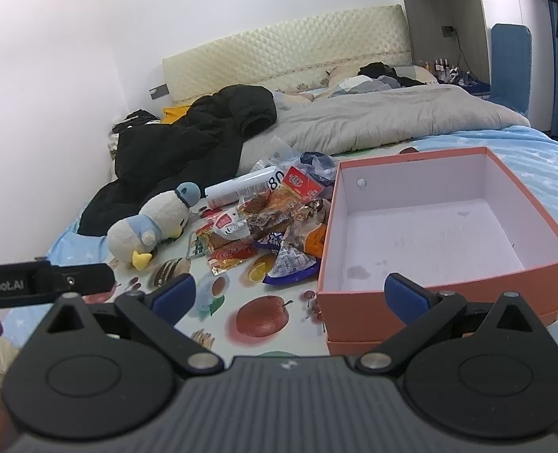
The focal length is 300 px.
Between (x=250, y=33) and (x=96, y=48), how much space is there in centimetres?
120.3

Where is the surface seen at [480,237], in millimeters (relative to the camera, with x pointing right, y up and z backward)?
(343, -25, -418)

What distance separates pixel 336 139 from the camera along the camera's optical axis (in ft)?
2.73

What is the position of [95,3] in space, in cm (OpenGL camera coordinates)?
(-149.7, 171.8, -147.0)

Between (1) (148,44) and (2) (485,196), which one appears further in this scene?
(1) (148,44)

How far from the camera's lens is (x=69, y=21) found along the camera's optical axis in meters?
1.26

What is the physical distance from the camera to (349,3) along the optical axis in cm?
156.4

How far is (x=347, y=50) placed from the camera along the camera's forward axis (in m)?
1.70

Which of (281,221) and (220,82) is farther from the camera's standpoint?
(220,82)

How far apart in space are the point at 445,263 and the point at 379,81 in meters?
1.14

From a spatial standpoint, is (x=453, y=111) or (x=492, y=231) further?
(x=453, y=111)

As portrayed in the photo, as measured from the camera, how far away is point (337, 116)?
89.9 cm

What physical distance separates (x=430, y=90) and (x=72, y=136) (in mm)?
1985

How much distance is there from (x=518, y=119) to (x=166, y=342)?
107.7 centimetres

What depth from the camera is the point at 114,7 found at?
1577 millimetres

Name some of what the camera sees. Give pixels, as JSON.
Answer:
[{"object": "box", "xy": [437, 284]}]

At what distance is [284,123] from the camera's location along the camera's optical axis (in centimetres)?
91.6

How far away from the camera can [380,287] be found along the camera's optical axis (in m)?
0.41
